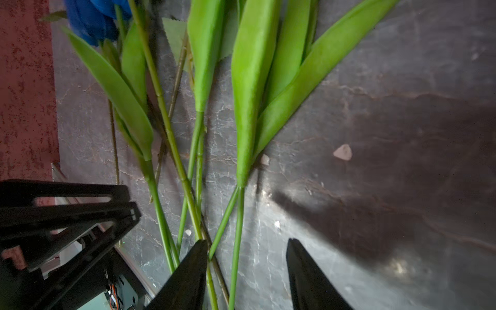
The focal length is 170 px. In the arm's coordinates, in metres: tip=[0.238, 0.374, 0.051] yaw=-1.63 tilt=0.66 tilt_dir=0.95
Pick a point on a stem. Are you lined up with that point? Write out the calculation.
Stem: pixel (241, 188)
Where the gripper would land if it went straight down: (273, 221)
Offset right in the image ≈ -0.016 m
Offset up in the image ≈ 0.024 m
Image right, in the arm's axes = (cos(yaw), sin(yaw)) = (cos(-1.63), sin(-1.63)) = (-0.059, -0.998)
Image up, in the arm's axes = (-sin(yaw), cos(yaw)) = (0.998, -0.059)
Move = offset right × image right + offset up × image up = -0.016 × (-0.059, -0.998) + 0.024 × (0.998, -0.059) = (0.025, 0.015) m
Goal = tip + move = (0.238, 0.374) + (0.025, 0.015) = (0.263, 0.389) m
Length of the move = √(0.025² + 0.015²) = 0.029 m
Lined up (within 0.02 m)? 0.029 ≥ 0.02, so no
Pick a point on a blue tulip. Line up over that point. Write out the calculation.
Blue tulip: pixel (93, 26)
Where the gripper would land if it went straight down: (273, 221)
Offset right in the image ≈ -0.155 m
Offset up in the image ≈ 0.143 m
Image right, in the arm's axes = (cos(yaw), sin(yaw)) = (cos(-1.63), sin(-1.63)) = (-0.059, -0.998)
Image up, in the arm's axes = (-sin(yaw), cos(yaw)) = (0.998, -0.059)
Move = offset right × image right + offset up × image up = -0.155 × (-0.059, -0.998) + 0.143 × (0.998, -0.059) = (0.152, 0.146) m
Goal = tip + move = (0.238, 0.374) + (0.152, 0.146) = (0.390, 0.520) m
Length of the move = √(0.152² + 0.146²) = 0.211 m
Lined up to begin with (within 0.02 m)? 0.211 ≥ 0.02, so no
